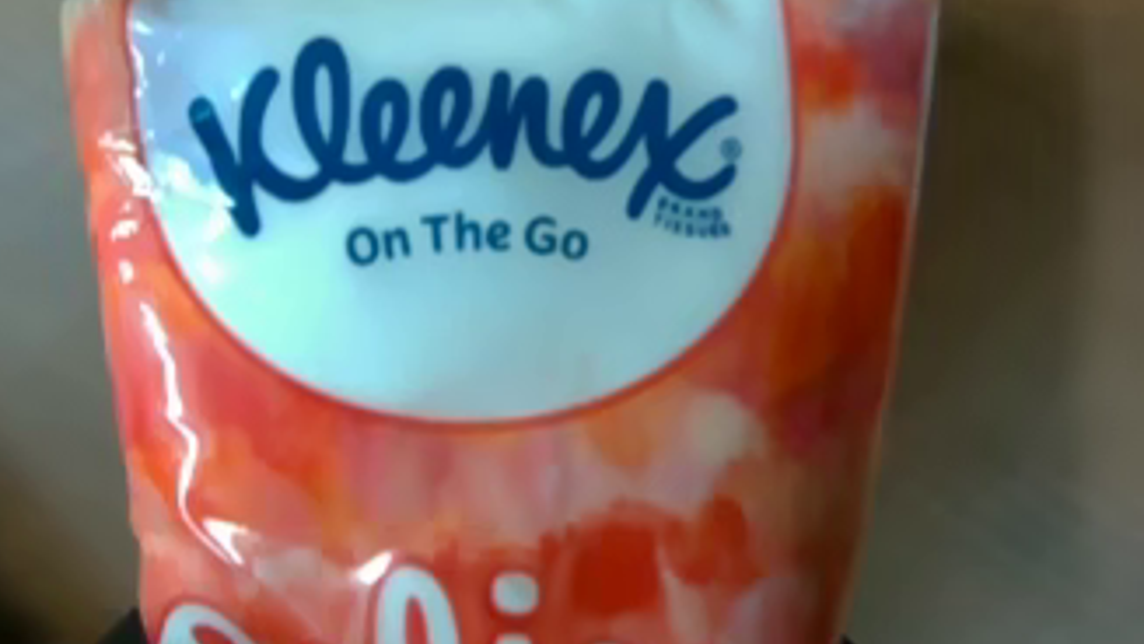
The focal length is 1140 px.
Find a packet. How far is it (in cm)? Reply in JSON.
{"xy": [502, 187], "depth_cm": 6.3}
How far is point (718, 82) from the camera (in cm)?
6.2
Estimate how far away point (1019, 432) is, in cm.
9.6
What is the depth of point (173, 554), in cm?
6.9
